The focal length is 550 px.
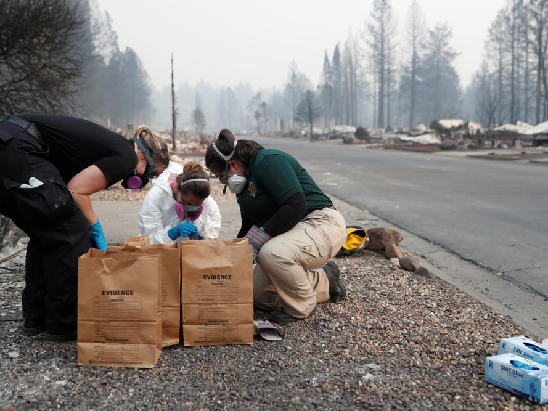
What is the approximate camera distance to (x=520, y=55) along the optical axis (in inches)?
2443

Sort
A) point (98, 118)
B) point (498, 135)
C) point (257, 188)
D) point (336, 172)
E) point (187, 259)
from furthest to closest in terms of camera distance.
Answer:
point (98, 118) > point (498, 135) > point (336, 172) > point (257, 188) > point (187, 259)

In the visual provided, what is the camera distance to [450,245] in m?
6.97

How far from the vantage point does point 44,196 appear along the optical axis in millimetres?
3106

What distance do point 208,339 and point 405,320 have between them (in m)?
1.46

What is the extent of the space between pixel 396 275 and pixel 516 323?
1419mm

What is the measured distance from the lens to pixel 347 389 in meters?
2.90

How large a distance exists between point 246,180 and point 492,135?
102 ft

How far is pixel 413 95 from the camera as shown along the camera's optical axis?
77.4 m

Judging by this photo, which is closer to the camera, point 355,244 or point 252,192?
point 252,192

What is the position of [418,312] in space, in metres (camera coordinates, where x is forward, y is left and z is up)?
(4.13, -1.09, -0.80)

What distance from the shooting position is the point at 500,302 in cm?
471

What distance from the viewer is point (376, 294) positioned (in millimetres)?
4582

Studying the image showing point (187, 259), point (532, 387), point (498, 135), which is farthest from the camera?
point (498, 135)

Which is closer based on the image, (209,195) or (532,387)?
(532,387)

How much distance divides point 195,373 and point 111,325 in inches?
21.5

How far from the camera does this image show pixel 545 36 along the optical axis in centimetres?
5127

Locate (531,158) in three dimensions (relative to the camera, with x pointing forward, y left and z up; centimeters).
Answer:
(2221, -1041, 192)

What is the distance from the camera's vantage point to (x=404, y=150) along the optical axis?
1250 inches

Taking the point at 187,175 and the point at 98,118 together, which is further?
the point at 98,118

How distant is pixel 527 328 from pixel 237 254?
217 centimetres

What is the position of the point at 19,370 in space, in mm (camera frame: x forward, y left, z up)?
(3069, 1423, -924)

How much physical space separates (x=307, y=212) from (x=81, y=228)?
65.3 inches
